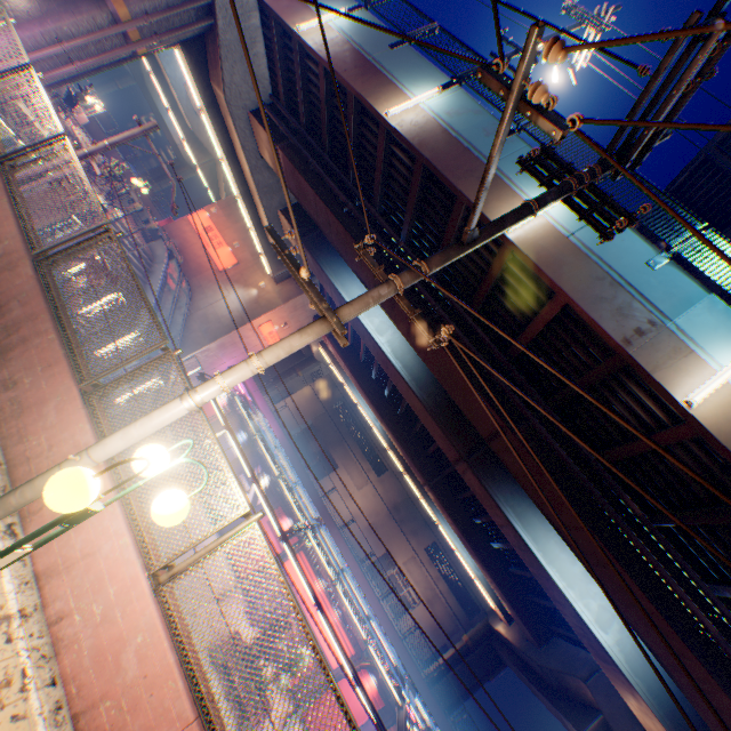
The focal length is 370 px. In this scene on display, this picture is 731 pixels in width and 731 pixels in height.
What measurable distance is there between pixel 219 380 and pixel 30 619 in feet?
9.60

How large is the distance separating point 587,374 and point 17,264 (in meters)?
10.9

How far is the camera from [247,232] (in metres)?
30.0

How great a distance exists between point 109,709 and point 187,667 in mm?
770

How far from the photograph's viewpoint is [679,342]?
740 centimetres

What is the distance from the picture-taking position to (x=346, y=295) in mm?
18438

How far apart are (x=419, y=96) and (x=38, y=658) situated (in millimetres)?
13466

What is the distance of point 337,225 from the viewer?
1361 cm

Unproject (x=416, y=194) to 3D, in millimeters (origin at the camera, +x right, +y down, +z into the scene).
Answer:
(1488, -5000, 10703)

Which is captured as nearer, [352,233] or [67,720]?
[67,720]

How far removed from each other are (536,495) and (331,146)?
46.9 feet

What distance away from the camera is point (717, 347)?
7297 millimetres

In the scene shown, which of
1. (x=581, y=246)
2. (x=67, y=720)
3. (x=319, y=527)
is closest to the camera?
(x=67, y=720)

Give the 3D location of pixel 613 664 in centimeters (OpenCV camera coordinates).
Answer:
(864, 1039, 1272)

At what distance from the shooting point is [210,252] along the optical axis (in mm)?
29000

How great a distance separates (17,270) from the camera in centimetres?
545

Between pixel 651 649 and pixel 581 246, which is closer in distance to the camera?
pixel 581 246

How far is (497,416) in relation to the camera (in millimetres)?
10422

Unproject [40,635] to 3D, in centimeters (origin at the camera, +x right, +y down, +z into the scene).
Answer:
(-320, 266, 359)

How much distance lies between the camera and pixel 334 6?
40.8ft

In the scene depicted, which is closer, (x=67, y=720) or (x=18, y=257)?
(x=67, y=720)

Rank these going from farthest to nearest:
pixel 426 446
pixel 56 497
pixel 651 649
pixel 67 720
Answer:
pixel 426 446
pixel 651 649
pixel 67 720
pixel 56 497

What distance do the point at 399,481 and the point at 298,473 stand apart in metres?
22.5
